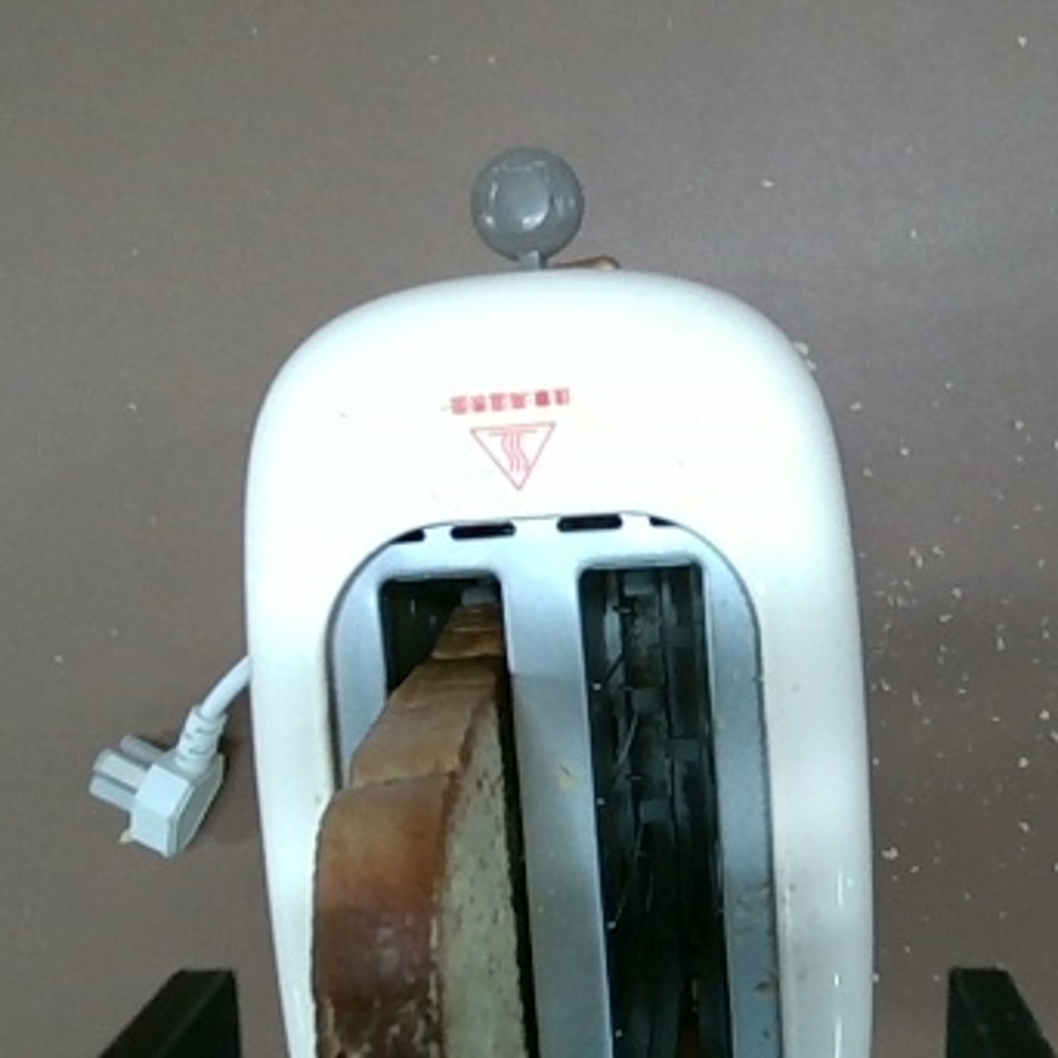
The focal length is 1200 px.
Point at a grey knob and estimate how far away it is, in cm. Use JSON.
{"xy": [527, 202], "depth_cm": 25.4}
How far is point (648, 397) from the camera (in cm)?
23.9
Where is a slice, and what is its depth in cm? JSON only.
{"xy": [419, 979], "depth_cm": 17.6}
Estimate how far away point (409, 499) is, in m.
0.24
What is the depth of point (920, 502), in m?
0.40
